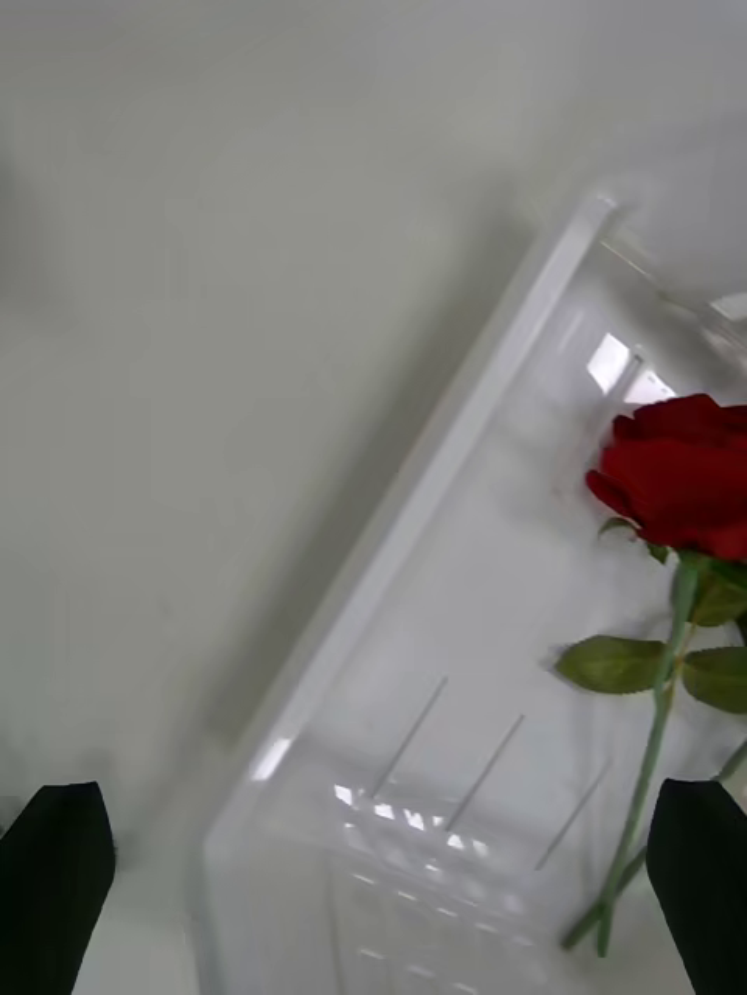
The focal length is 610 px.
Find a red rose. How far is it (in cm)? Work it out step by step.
Position in the image: (680, 471)
Edge pixels: (666, 401), (666, 544)
Size in the image = 544 - 401 = 143 px
Actual size: about 6.0 cm
Depth = focal length * actual size / size in the image = 610 * 6.0 / 143 = 25.6 cm
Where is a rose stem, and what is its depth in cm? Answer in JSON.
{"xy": [626, 879], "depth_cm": 33.6}
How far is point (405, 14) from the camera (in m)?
0.249
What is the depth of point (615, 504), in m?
0.279
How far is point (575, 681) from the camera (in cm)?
30.5
